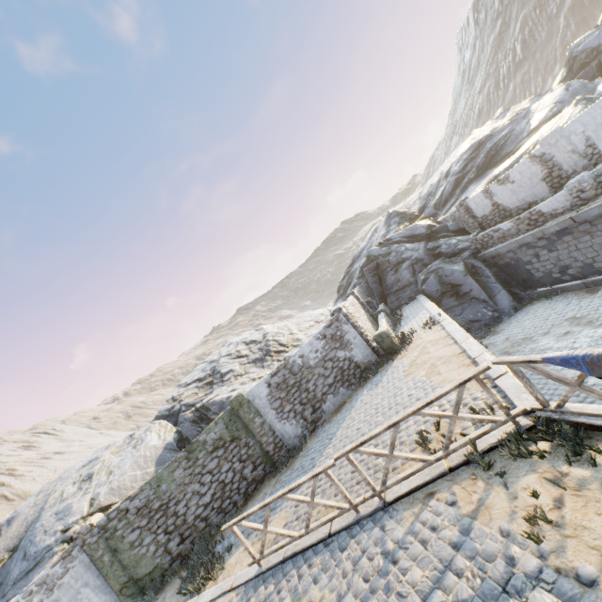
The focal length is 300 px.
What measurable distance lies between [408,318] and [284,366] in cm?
835

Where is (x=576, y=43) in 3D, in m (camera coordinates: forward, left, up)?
(25.84, -23.62, 22.09)

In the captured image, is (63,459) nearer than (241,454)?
No

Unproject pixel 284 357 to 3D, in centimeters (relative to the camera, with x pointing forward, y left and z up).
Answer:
(1930, 106, -365)

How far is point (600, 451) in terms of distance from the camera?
390 centimetres

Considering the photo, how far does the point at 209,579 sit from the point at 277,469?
13.0ft

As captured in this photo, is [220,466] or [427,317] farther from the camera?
[427,317]

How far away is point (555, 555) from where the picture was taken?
11.0ft

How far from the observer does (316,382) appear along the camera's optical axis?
1294 cm

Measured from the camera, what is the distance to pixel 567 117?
1609 centimetres

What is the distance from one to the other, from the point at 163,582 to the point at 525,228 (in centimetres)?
2096

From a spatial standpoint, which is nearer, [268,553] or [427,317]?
[268,553]

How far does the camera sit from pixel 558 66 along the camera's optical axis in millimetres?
69438

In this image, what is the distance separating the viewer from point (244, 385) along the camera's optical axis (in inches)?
609

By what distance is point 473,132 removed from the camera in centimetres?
3072

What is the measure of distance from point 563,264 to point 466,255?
5056 millimetres

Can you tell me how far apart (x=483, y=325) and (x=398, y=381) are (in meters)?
9.63

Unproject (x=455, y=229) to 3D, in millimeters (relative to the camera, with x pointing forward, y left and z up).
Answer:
(20750, -10667, 4961)

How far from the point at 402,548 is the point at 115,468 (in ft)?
44.4

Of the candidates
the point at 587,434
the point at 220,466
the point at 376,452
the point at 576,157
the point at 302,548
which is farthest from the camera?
the point at 576,157

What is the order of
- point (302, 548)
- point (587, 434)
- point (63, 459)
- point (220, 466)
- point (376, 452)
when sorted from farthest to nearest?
point (63, 459), point (220, 466), point (302, 548), point (376, 452), point (587, 434)

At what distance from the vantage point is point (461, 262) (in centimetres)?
1848

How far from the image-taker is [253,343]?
22734mm
